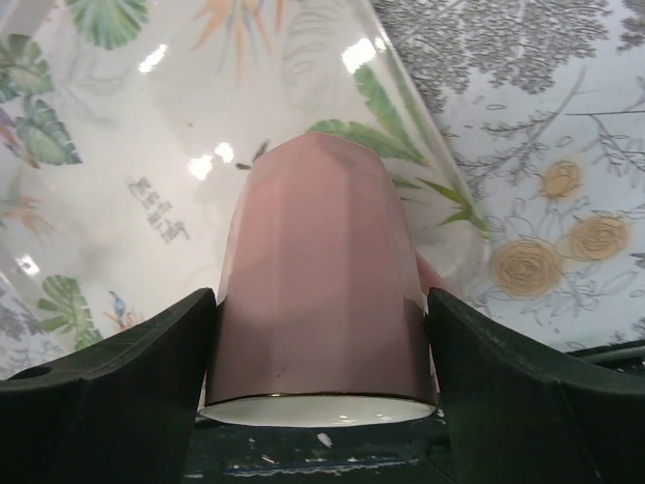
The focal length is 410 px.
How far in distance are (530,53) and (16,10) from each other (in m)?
0.325

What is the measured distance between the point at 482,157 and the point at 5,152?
0.391 metres

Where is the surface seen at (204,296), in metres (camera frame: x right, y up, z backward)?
(-0.039, -0.018, -0.134)

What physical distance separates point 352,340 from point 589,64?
17.6 cm

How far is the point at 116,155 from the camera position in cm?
30.9

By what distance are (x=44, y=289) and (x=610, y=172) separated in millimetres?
501

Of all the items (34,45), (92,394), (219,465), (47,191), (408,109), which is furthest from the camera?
(219,465)

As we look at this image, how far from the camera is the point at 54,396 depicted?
0.196ft

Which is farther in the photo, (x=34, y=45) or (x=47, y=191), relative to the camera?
(x=47, y=191)

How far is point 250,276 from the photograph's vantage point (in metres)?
0.138

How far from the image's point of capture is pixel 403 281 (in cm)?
14.2

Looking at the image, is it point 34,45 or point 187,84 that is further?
point 34,45

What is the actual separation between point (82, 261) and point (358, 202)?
0.334 m

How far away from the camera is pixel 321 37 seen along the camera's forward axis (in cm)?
22.2

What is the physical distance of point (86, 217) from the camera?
0.351 metres

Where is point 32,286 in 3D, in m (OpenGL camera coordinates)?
(-0.306, -0.047, -0.428)

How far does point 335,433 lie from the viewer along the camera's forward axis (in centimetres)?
36.8

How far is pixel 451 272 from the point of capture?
0.254 metres

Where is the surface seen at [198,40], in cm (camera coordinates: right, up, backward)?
(-7.5, 12.2, -24.8)

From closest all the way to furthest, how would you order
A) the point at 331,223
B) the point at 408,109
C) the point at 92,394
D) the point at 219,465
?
the point at 92,394
the point at 331,223
the point at 408,109
the point at 219,465

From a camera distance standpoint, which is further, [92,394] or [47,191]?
[47,191]

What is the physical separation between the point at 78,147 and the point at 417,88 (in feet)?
0.865

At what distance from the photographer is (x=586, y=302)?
0.235 metres
